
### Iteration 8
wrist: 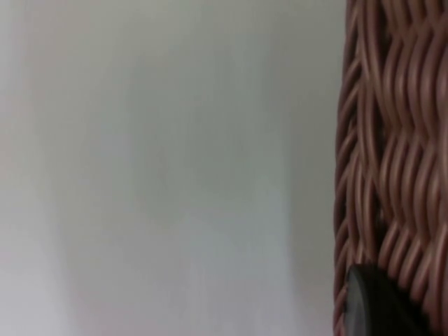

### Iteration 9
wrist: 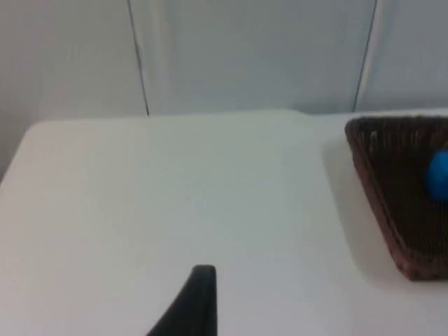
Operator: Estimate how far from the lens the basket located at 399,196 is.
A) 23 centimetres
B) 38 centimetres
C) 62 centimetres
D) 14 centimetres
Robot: C
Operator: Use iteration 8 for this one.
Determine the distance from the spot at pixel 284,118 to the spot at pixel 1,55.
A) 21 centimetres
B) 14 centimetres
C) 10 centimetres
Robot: B
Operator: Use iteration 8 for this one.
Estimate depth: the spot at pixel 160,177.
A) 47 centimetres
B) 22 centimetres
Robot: B
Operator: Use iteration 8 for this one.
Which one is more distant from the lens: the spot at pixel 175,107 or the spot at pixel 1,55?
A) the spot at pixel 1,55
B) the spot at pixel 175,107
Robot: B
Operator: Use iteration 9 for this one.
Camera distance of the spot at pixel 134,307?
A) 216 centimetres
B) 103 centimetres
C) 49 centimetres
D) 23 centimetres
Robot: C
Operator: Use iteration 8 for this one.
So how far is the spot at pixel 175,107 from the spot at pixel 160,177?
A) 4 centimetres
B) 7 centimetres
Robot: A
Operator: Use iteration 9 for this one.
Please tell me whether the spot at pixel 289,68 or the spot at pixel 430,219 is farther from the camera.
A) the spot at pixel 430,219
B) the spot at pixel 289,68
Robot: B
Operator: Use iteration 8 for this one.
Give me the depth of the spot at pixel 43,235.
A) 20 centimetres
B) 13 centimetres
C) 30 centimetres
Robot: A
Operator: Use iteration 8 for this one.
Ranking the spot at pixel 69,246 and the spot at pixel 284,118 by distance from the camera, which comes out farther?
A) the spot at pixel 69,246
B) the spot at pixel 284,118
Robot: B
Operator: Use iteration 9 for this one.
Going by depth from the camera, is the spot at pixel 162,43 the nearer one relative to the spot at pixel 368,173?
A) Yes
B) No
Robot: B
